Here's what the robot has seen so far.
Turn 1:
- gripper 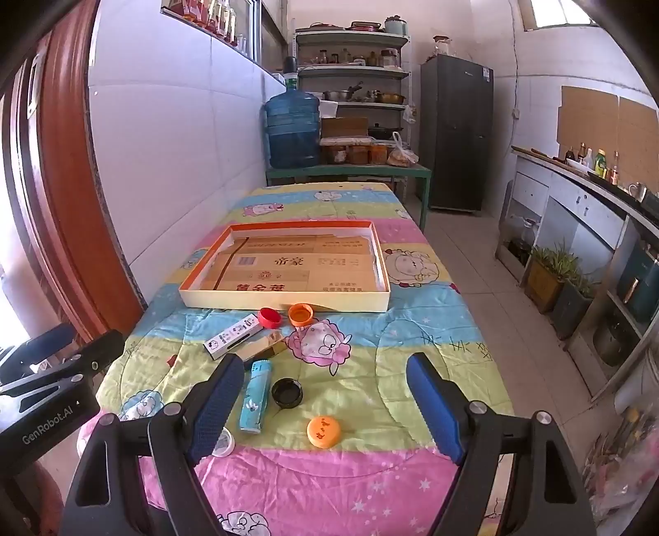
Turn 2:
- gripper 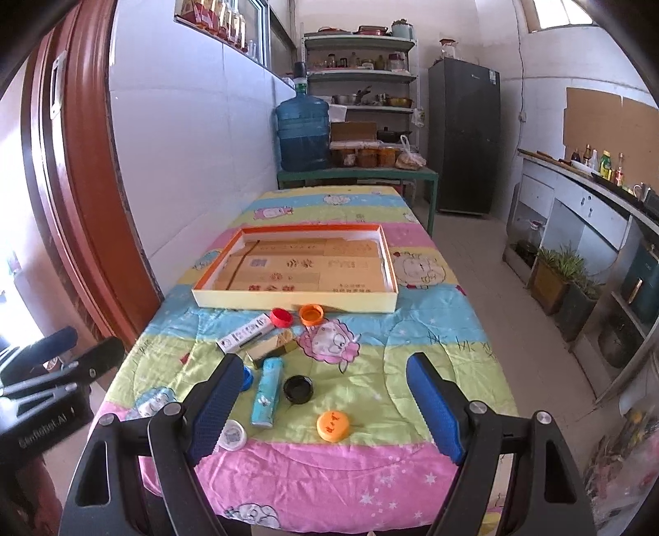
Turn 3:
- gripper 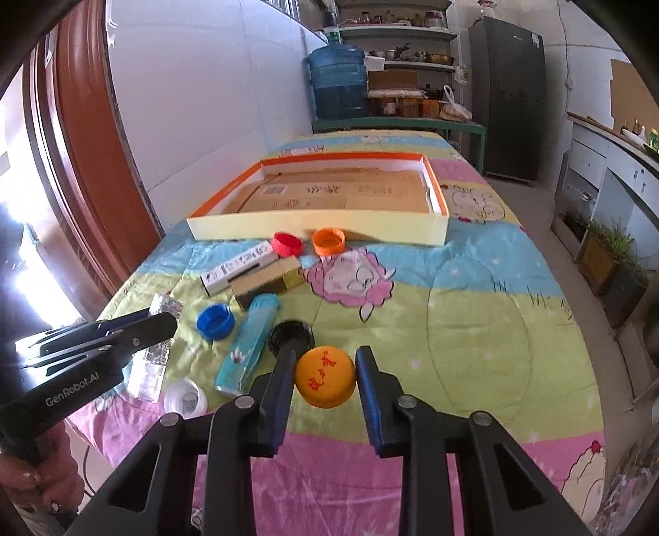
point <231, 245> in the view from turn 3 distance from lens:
10 in.
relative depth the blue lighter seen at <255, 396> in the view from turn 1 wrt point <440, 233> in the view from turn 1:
-59 in.
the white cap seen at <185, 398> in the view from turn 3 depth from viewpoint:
6 in.
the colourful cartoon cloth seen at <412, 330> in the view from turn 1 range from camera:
12 in.
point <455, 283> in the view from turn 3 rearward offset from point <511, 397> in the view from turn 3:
3 in.
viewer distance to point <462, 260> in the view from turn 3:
8 in.
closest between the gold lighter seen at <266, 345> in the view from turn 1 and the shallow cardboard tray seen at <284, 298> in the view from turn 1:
The gold lighter.
